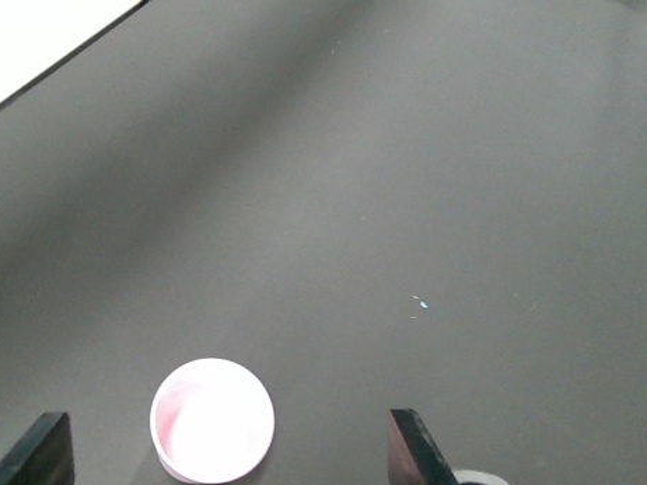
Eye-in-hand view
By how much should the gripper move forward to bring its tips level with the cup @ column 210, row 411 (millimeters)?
221
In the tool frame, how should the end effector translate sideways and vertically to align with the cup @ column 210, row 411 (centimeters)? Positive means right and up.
(-3.0, -8.0)
